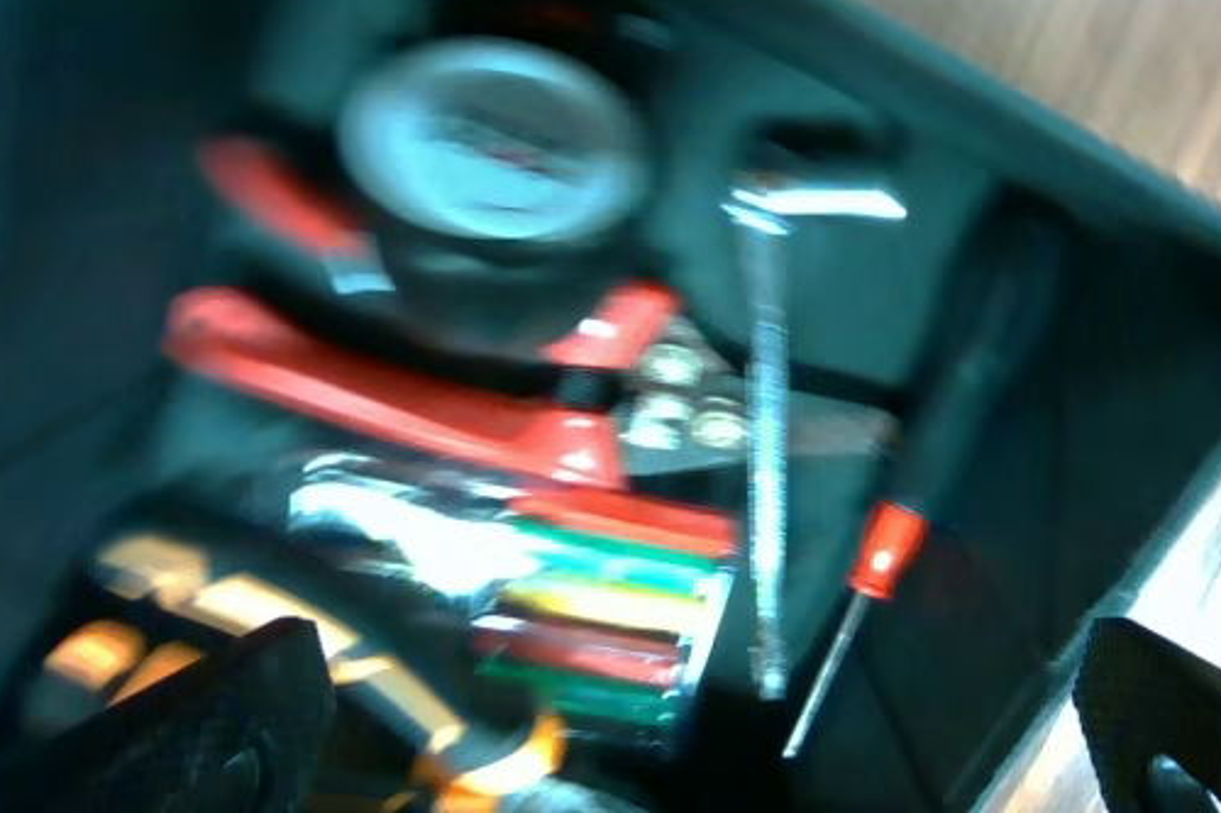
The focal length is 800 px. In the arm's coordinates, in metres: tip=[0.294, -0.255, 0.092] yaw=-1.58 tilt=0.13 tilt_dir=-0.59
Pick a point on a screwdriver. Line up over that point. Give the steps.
Screwdriver: at (1004, 303)
Going straight down, the gripper lands at: (676, 381)
Gap right in the image ≈ 0.075 m
Gap up in the image ≈ 0.019 m
Image right, in the arm's axes = (cos(yaw), sin(yaw)) = (cos(-1.58), sin(-1.58)) = (-0.009, -1.000)
Image up, in the arm's axes = (-sin(yaw), cos(yaw)) = (1.000, -0.009)
Move = gap right · image right + gap up · image up = 0.075 · (-0.009, -1.000) + 0.019 · (1.000, -0.009) = (0.018, -0.075) m
Target = tip + move = (0.294, -0.255) + (0.018, -0.075) = (0.312, -0.330) m
Length of the move = √(0.018² + (-0.075)²) = 0.077 m
Lined up before the move (within 0.02 m)? 0.077 ≥ 0.02, so no
